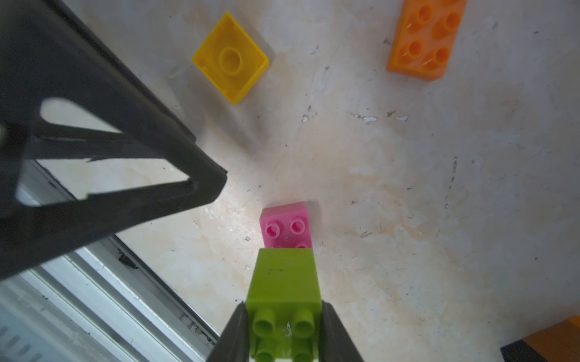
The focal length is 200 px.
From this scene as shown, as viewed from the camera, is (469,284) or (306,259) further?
(469,284)

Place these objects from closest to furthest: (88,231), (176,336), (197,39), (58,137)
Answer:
(88,231) → (58,137) → (197,39) → (176,336)

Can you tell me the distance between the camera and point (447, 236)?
15.5 centimetres

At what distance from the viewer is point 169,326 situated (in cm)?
17.1

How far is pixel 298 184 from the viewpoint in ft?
0.479

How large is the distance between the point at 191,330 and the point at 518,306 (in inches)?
10.90

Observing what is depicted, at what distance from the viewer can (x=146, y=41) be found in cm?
12.6

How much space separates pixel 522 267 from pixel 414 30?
18.7 centimetres

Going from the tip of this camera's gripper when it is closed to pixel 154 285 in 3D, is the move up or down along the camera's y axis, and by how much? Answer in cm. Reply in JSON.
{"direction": "down", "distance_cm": 2.1}

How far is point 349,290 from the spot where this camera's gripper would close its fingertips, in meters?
0.090

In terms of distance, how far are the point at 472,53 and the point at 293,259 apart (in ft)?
0.532

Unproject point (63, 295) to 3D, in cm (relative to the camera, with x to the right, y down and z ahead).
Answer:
(-18.1, 7.9, 16.5)

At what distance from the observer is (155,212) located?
79 millimetres

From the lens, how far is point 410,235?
0.508ft

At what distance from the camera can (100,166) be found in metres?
0.143

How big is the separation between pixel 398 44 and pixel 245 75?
91 millimetres

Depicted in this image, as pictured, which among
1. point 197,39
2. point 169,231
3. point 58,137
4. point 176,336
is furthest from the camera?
point 176,336

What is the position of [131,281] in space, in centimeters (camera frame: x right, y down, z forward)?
(-12.5, 6.8, 16.4)

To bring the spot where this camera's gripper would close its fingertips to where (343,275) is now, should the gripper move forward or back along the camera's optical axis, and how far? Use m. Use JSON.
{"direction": "forward", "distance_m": 0.067}

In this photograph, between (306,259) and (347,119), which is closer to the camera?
(306,259)

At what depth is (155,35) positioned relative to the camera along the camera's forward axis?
12.5cm

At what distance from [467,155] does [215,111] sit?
0.175 meters

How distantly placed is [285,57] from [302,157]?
6.0 cm

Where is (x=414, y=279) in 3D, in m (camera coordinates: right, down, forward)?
(0.104, 0.066, 0.163)

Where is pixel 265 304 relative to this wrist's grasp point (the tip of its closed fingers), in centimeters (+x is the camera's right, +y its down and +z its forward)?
(-0.9, -0.8, -1.3)

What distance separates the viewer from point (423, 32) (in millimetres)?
117

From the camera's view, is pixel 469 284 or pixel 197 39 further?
pixel 469 284
